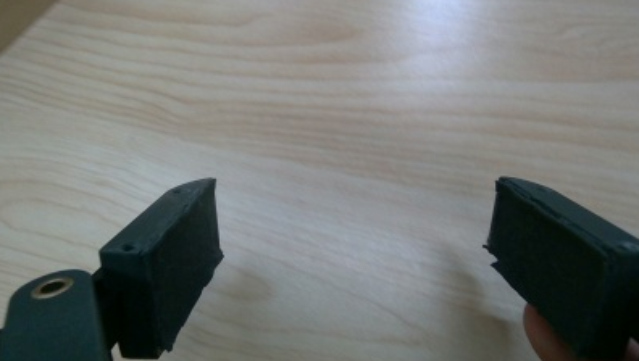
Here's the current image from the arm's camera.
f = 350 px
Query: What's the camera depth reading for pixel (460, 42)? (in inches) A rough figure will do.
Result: 7 inches
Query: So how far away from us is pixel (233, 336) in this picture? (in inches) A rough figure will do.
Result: 4 inches
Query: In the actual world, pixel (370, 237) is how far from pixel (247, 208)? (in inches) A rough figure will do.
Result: 2 inches
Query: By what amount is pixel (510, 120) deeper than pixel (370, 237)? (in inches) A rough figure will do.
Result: 1 inch
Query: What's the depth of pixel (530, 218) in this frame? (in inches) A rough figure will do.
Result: 3 inches
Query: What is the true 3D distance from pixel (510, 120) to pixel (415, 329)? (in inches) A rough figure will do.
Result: 4 inches
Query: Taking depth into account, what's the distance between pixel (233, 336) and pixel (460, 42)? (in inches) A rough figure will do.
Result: 6 inches
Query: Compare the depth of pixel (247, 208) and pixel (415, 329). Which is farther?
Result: pixel (247, 208)
